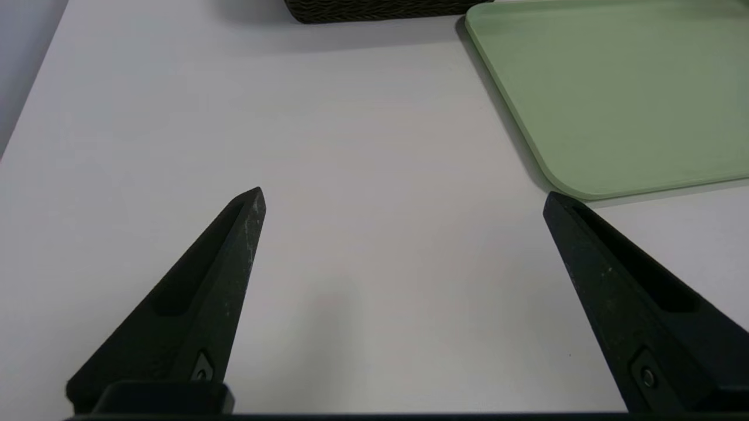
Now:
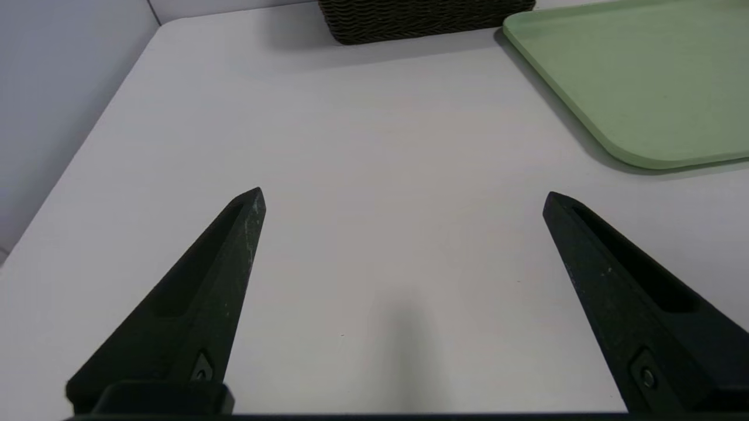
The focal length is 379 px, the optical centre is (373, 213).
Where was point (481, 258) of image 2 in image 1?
[427, 283]
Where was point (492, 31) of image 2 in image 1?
[454, 20]
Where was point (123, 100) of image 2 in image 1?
[52, 76]
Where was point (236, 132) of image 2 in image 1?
[189, 129]
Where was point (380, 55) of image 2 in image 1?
[340, 40]
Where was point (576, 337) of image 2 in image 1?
[498, 358]
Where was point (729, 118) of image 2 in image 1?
[647, 147]
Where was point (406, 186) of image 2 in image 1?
[363, 204]
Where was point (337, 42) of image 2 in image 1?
[295, 19]
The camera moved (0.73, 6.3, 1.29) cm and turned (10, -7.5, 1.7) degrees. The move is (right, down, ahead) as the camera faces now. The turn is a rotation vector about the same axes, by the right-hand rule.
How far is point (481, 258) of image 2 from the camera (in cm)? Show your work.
In image 1: (427, 283)
Lens distortion: small
Corrected for the turn = (427, 283) rotated by (-10, 7.5, -1.7) degrees = (486, 355)
Shift in y = 355 − 258 = 97 px
Pixels from centre = 355 − 213 = 142 px
Depth = (focal length × move down − pixels from centre × move ahead) ÷ shift = (379 × 6.3 − 142 × 1.29) ÷ 97 = (2387.7 − 183.18) ÷ 97 = 2204.52 ÷ 97 = 22.7 cm
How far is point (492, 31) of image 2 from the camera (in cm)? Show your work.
In image 1: (454, 20)
Lens distortion: small
Corrected for the turn = (454, 20) rotated by (-10, 7.5, -1.7) degrees = (495, 89)
Shift in y = 89 − 31 = 58 px
Pixels from centre = 89 − 213 = -124 px
Depth = (focal length × move down − pixels from centre × move ahead) ÷ shift = (379 × 6.3 − (-124) × 1.29) ÷ 58 = (2387.7 − (-159.96)) ÷ 58 = 2547.66 ÷ 58 = 43.9 cm
